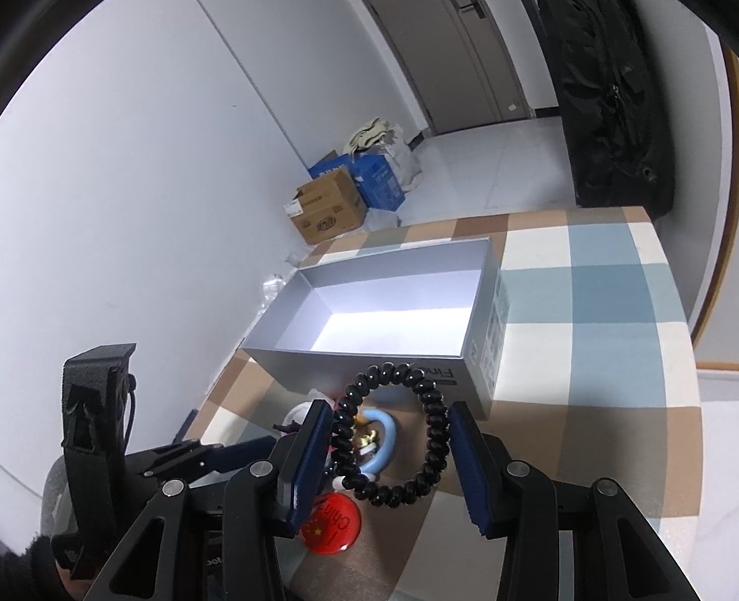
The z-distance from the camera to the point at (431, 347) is 0.226 m.
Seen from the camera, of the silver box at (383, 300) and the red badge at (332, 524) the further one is the silver box.
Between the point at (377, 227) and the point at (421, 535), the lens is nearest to the point at (421, 535).
